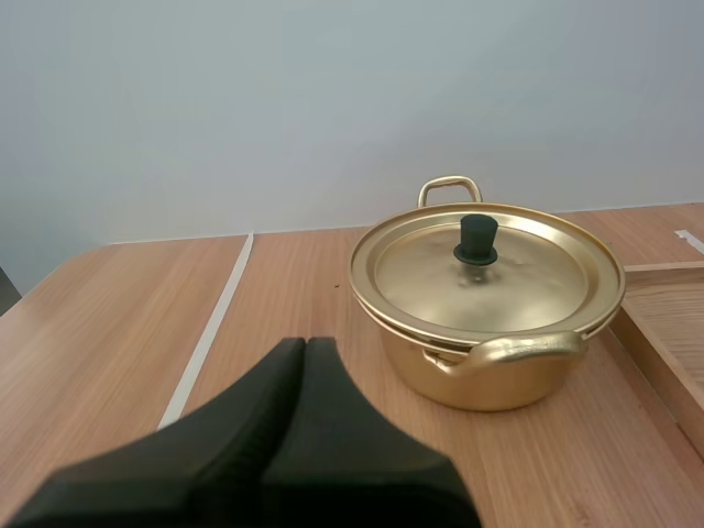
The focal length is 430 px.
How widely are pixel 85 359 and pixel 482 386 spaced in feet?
1.016

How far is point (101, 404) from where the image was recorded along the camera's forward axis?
0.989 feet

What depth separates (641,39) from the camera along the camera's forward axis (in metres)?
0.389

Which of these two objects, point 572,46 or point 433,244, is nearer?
point 433,244

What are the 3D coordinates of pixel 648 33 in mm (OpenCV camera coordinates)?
(263, -210, 387)

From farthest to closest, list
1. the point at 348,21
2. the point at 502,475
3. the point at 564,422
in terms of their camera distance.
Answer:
the point at 348,21 → the point at 564,422 → the point at 502,475

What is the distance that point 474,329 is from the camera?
9.11 inches

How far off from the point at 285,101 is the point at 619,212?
1.248ft

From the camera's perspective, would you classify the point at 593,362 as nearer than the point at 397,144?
Yes

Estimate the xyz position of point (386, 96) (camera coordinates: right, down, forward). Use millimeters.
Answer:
(26, -164, 418)

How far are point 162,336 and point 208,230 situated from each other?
6.80 inches

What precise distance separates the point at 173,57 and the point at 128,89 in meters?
0.058

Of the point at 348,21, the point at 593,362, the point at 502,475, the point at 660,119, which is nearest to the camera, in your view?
the point at 502,475

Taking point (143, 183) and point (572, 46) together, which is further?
point (143, 183)

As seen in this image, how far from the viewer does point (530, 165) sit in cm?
45.5

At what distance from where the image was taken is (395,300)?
0.852ft

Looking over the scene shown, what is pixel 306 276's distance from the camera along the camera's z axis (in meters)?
0.423

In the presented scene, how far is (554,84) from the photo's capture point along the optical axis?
410 millimetres

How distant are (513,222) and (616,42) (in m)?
0.223

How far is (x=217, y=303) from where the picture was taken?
39.7 cm

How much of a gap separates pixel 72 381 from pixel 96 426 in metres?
0.061

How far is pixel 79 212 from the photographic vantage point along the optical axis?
0.487 metres

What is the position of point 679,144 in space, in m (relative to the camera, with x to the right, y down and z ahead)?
(0.331, -0.123, 0.439)
